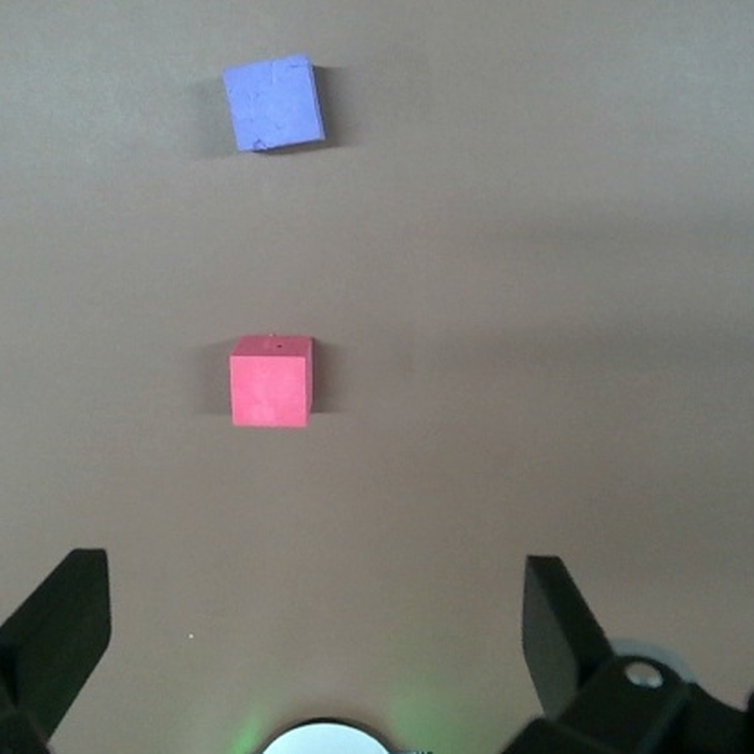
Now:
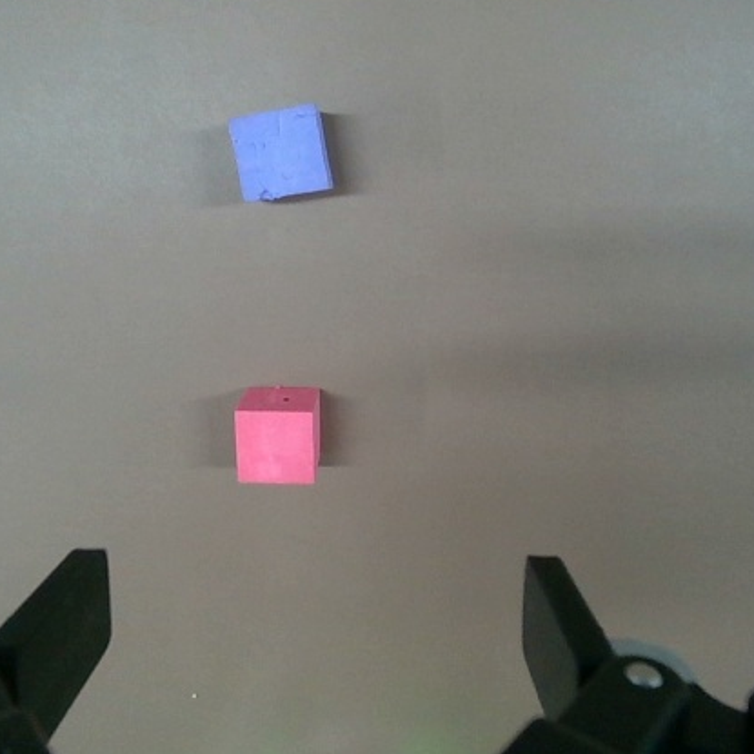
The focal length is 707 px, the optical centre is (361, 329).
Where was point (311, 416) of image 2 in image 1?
[304, 362]
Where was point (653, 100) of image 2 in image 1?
[637, 54]
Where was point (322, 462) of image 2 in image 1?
[314, 408]
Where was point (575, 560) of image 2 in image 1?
[558, 504]
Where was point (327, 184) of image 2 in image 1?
[319, 135]
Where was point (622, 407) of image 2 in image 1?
[604, 356]
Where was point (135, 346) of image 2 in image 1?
[132, 295]
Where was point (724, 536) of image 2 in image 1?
[701, 481]
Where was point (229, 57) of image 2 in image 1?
[223, 9]
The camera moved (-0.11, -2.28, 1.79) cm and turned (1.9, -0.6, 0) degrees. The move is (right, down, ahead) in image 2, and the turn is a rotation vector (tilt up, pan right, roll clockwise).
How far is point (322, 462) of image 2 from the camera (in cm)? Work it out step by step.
Same point in image 1: (314, 408)
Lens distortion: small
Corrected for the turn = (314, 408) rotated by (-1.9, 0.6, 0) degrees = (321, 432)
Disparity in y = 432 - 462 = -30 px
Pixels from centre = 432 - 329 = 103 px
Depth = (focal length * move down - pixels from centre * move ahead) / disparity = (707 * (-2.28) - 103 * 1.79) / (-30) = (-1611.96 - 184.37) / (-30) = -1796.33 / (-30) = 59.9 cm
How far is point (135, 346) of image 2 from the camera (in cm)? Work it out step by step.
Same point in image 1: (132, 295)
Lens distortion: small
Corrected for the turn = (132, 295) rotated by (-1.9, 0.6, 0) degrees = (140, 319)
Disparity in y = 319 - 346 = -27 px
Pixels from centre = 319 - 329 = -10 px
Depth = (focal length * move down - pixels from centre * move ahead) / disparity = (707 * (-2.28) - (-10) * 1.79) / (-27) = (-1611.96 - (-17.9)) / (-27) = -1594.06 / (-27) = 59.0 cm
